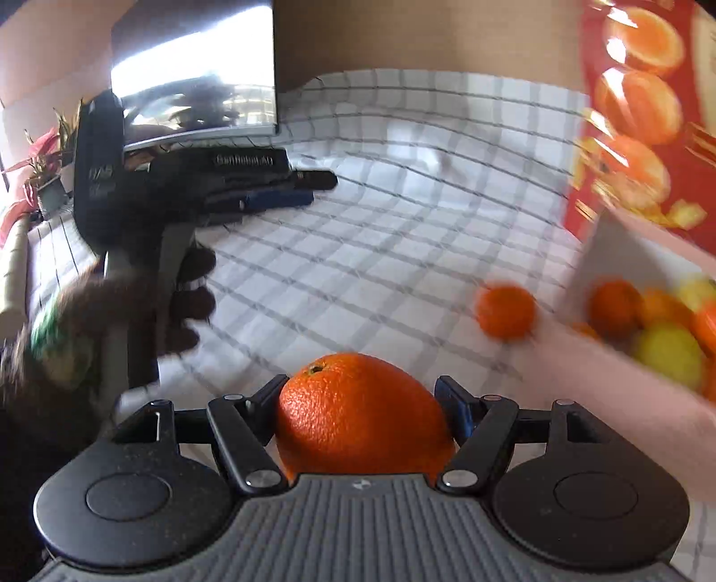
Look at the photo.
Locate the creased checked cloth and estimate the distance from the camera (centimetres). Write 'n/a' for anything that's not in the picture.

(380,233), 34.5cm

